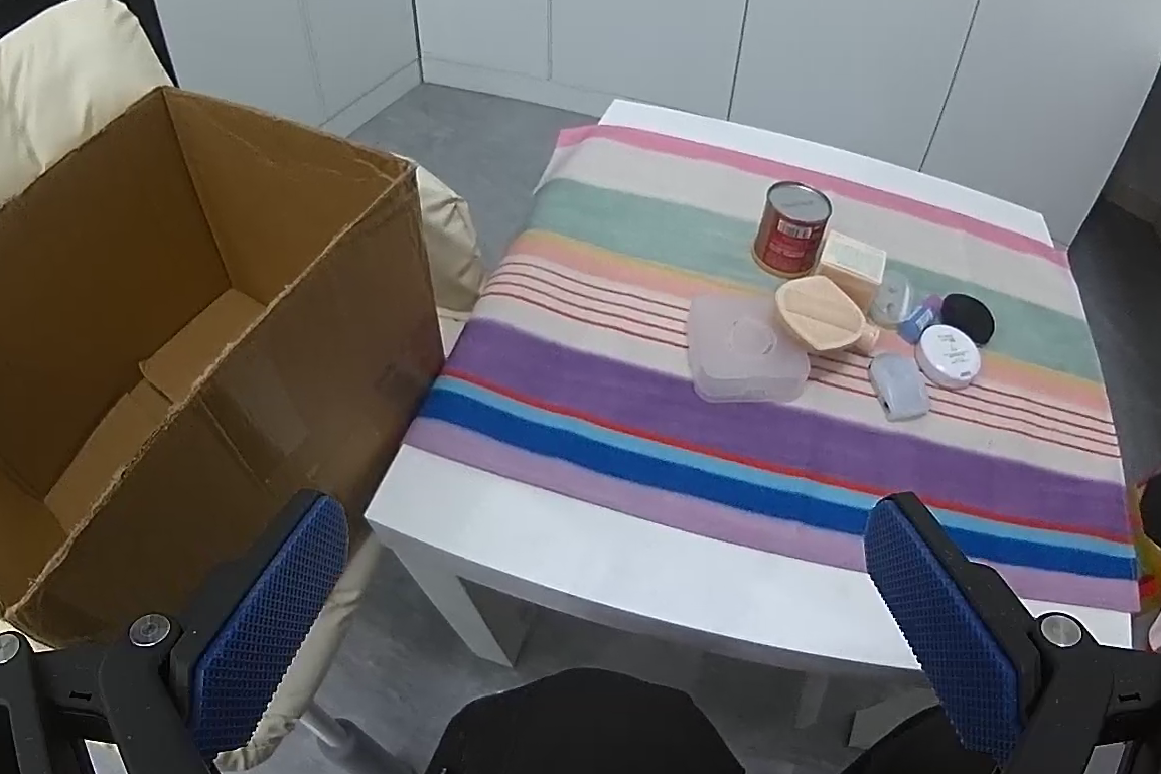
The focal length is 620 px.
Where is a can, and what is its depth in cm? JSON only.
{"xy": [796, 214], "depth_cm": 47.2}
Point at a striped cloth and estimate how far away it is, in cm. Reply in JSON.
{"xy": [567, 387], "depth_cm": 42.3}
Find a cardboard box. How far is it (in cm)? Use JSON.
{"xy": [192, 327], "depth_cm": 47.5}
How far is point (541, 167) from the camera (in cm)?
138.8
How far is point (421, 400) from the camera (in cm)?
41.8
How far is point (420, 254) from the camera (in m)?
0.34
